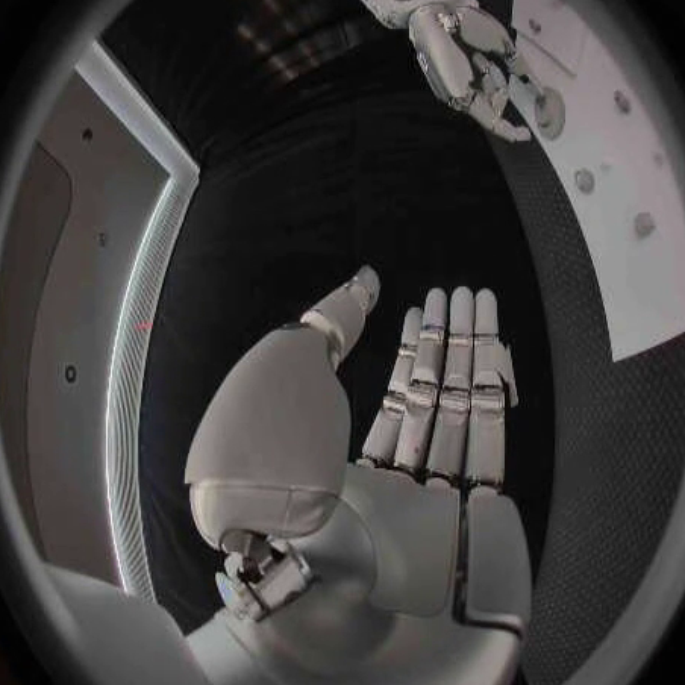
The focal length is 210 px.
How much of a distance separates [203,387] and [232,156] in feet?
3.88

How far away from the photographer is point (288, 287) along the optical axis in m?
0.66

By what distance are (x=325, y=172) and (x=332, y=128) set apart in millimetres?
277

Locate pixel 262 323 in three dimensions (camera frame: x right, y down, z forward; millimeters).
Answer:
(-270, -52, 666)

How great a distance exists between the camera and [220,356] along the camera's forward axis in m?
0.71

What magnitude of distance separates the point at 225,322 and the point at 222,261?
0.853ft

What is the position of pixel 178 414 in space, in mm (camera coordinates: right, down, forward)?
(-755, 258, 740)

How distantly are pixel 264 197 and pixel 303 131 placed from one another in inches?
15.17

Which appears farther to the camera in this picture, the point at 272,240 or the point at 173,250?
the point at 173,250

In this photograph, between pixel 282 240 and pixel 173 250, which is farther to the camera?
pixel 173 250

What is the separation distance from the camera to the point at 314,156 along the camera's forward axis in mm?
765

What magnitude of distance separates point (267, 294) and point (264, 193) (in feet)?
1.50

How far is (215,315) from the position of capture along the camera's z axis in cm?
76.3

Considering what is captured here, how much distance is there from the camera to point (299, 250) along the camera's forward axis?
676 mm

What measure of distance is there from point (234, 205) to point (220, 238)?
6.43 inches

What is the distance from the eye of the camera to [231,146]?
1.04 m

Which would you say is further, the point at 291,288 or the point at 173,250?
the point at 173,250

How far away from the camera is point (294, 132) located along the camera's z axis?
87.0 centimetres

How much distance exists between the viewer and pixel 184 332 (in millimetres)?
829

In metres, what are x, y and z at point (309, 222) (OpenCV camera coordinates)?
(-0.119, -0.348, 0.689)

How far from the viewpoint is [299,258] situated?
0.67 metres
